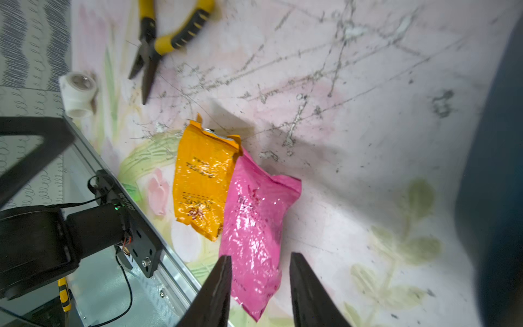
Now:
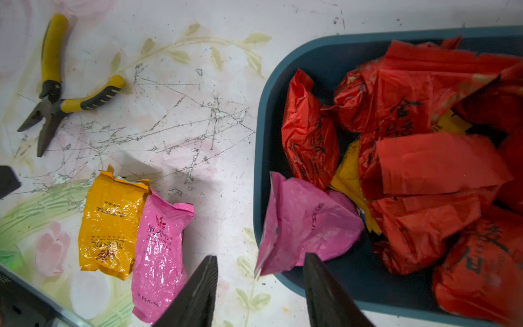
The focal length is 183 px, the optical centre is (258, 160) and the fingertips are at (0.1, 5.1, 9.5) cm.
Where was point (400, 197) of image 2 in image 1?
out of view
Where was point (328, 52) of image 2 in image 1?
out of view
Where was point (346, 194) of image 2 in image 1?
out of view
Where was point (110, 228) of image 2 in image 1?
[199, 187]
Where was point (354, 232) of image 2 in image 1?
out of view
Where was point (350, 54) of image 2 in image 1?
out of view
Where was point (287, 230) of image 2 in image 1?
out of view
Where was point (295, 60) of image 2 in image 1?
out of view
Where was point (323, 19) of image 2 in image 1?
out of view
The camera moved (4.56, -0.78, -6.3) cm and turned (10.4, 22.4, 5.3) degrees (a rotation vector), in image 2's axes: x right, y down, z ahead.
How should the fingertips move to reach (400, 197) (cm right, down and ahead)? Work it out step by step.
Match in image 1: out of view, so can't triangulate
Depth by eye ≈ 11.8 cm
Right of the camera ≈ 9.2 cm
Down from the camera ≈ 2.2 cm
From the fingertips = (right, down, depth) - fingertips = (9.2, 2.2, 11.8) - (0.1, 5.1, 9.5) = (9.1, -2.9, 2.3) cm
Between the fingers? no
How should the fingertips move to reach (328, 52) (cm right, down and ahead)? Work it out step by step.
Match in image 1: out of view, so can't triangulate
Depth by eye ≈ 12.9 cm
Right of the camera ≈ 4.9 cm
Down from the camera ≈ -7.0 cm
From the fingertips = (right, down, depth) - fingertips = (4.9, -7.0, 12.9) - (0.1, 5.1, 9.5) = (4.8, -12.1, 3.4) cm
Between the fingers? no
